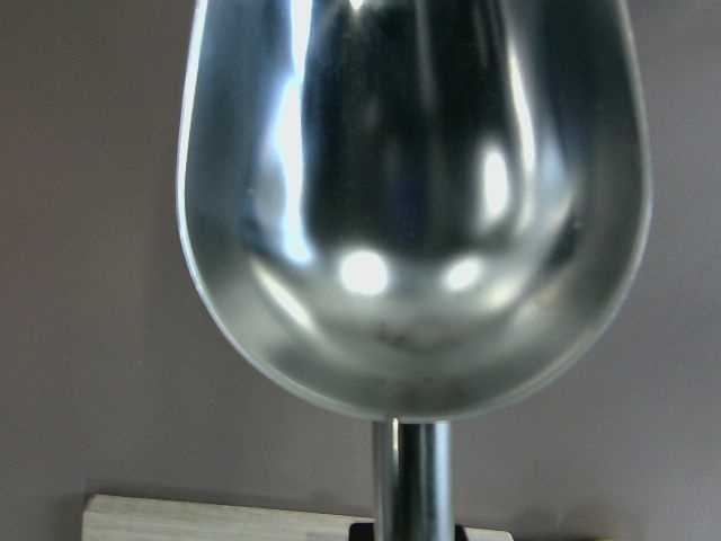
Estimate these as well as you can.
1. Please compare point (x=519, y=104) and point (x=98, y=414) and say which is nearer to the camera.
Point (x=519, y=104).
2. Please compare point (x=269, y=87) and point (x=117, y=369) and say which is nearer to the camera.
Point (x=269, y=87).
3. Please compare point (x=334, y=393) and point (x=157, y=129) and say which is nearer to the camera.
Point (x=334, y=393).
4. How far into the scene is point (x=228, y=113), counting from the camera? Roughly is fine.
Roughly 16 cm.
